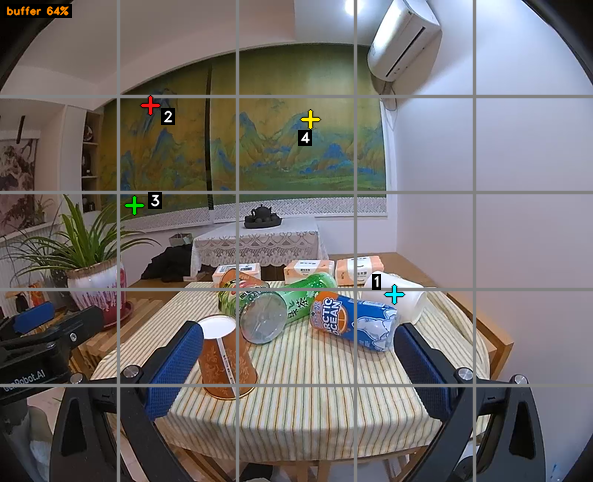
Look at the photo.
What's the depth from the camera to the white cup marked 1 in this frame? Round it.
1 ft
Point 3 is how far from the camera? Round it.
6 ft
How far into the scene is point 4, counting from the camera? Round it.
5 ft
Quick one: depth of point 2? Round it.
5 ft
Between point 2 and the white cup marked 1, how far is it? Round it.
8 ft
